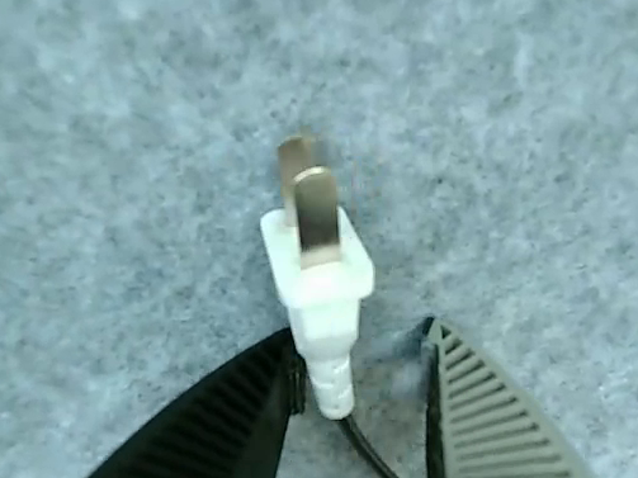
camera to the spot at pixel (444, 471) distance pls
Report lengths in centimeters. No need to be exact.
approx. 8 centimeters
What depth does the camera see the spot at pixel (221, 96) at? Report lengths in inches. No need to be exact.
approx. 5 inches
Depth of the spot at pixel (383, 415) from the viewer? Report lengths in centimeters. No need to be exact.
approx. 15 centimeters
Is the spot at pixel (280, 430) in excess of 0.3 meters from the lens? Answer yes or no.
no
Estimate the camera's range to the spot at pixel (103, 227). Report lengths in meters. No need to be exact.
approx. 0.12 meters
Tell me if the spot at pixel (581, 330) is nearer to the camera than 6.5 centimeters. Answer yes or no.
no
